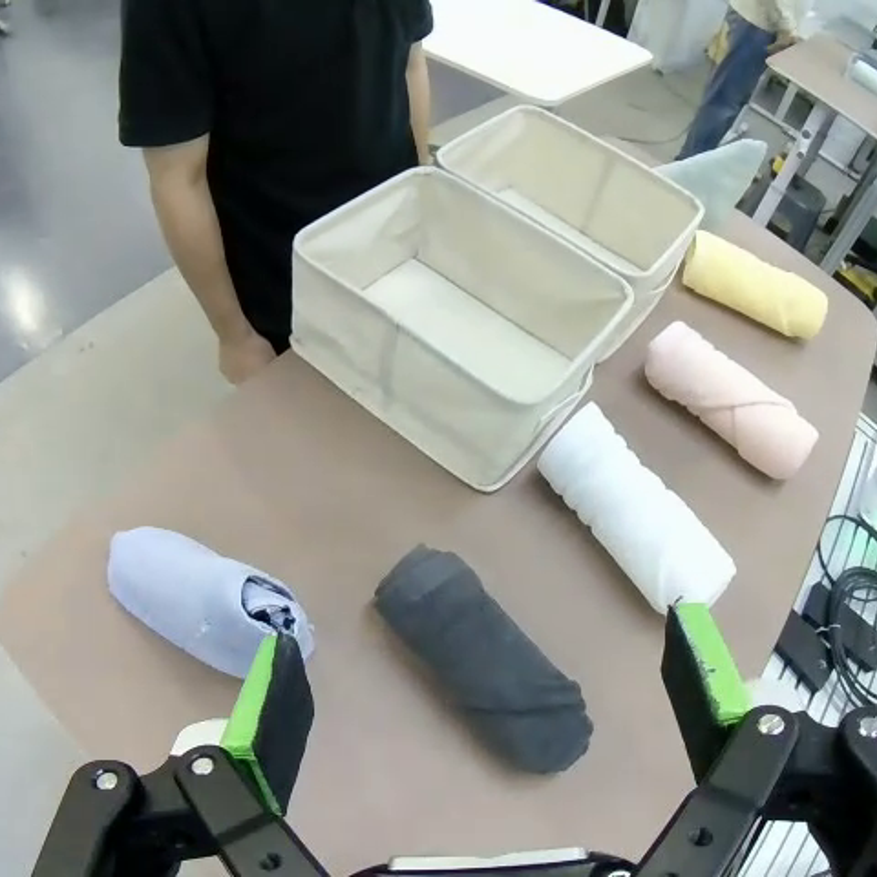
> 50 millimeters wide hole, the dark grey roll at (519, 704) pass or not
nope
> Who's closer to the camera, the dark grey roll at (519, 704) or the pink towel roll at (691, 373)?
the dark grey roll
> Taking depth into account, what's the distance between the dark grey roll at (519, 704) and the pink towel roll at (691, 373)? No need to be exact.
419 millimeters
